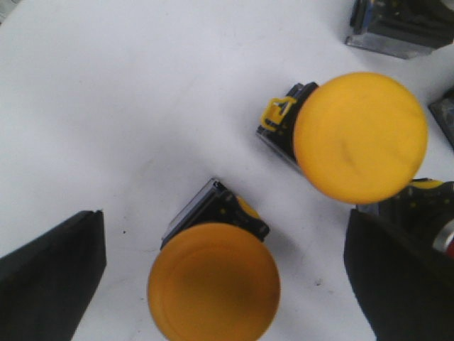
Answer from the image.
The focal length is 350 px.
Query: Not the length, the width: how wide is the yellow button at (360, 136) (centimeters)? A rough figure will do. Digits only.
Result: 4
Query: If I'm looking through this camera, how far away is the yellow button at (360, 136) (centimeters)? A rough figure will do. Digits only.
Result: 10
